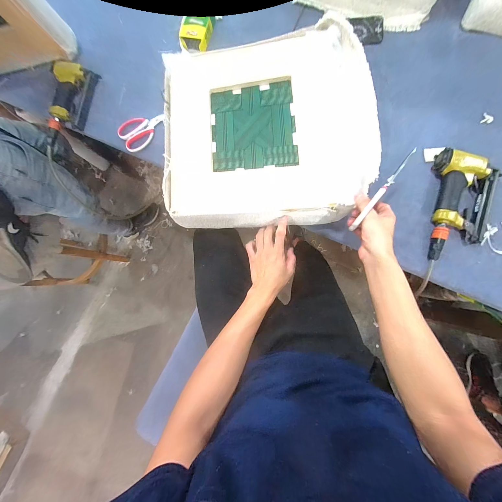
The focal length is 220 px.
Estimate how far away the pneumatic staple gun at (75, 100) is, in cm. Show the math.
Endpoints: (75, 62), (75, 129)
Real span ≈ 20.1 cm
Span in the image = 129 − 62 = 67 px
Depth = focal length × real span / span in the image = 220 × 20.1 / 67 = 66.0 cm
